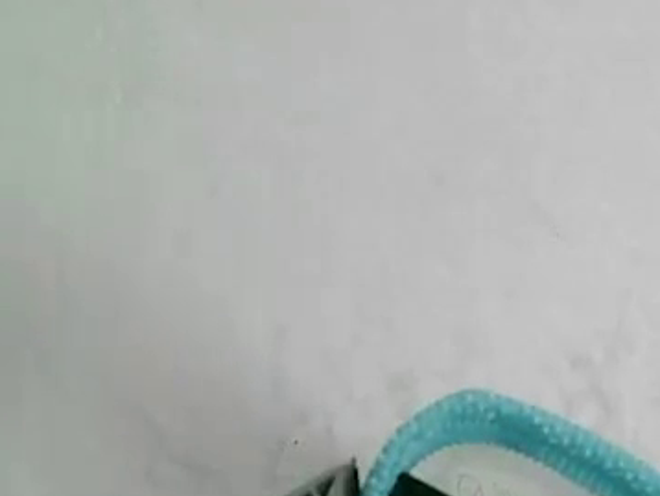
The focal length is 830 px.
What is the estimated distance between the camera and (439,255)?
325mm

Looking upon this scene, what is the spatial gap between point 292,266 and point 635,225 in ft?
0.449

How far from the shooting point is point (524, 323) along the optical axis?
1.034 ft

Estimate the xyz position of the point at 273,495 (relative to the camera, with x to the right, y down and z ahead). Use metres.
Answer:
(-0.021, 0.091, 0.304)

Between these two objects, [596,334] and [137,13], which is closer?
[596,334]

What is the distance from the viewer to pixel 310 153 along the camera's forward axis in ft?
1.113

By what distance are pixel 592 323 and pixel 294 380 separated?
11.7 centimetres

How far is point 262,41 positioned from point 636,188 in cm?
16.4

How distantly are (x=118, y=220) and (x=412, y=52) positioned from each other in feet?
0.446

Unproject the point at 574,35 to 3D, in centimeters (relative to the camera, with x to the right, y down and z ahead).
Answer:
(10.2, -8.8, 34.8)

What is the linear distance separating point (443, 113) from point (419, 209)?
42 millimetres

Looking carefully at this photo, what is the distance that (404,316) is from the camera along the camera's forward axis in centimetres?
31.9

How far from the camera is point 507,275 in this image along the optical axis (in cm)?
32.1

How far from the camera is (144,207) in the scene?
0.337 m

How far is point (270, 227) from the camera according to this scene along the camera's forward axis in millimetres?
332

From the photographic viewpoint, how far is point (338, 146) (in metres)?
0.339

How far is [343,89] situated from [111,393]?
15.0cm

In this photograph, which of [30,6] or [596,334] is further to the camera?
[30,6]

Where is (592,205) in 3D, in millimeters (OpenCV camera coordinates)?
(105, -17, 327)

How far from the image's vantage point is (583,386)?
0.307 metres
